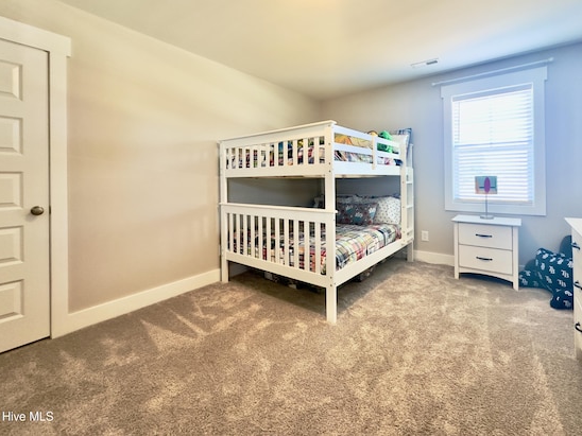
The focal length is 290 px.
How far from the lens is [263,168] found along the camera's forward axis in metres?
2.44

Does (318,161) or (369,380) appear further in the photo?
(318,161)

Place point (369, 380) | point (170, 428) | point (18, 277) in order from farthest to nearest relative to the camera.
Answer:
1. point (18, 277)
2. point (369, 380)
3. point (170, 428)

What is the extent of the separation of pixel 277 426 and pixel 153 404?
585mm

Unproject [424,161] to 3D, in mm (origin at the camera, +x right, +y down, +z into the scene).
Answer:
(1589, -669, 3343)

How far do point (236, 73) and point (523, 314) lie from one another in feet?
10.8

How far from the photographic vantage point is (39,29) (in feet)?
6.00

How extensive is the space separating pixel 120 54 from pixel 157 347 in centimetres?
210

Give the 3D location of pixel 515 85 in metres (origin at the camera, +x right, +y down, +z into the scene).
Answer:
(2.20, -1.30, 2.72)

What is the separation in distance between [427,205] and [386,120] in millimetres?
1179

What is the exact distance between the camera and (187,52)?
8.45 ft

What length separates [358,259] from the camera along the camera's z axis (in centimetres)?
231

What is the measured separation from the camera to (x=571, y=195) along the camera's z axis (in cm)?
255

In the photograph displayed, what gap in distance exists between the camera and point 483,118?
2972 millimetres

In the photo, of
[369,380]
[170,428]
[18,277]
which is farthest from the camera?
[18,277]

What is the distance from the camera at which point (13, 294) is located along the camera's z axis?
1.81 metres

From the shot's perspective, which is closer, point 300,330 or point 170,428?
point 170,428

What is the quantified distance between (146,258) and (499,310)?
279cm

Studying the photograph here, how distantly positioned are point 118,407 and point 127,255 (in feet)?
4.02

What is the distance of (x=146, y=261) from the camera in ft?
7.80

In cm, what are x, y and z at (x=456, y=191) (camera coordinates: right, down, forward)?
(188, -30, 318)

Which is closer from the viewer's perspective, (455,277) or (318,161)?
(318,161)

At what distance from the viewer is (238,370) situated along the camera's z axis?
1528 millimetres
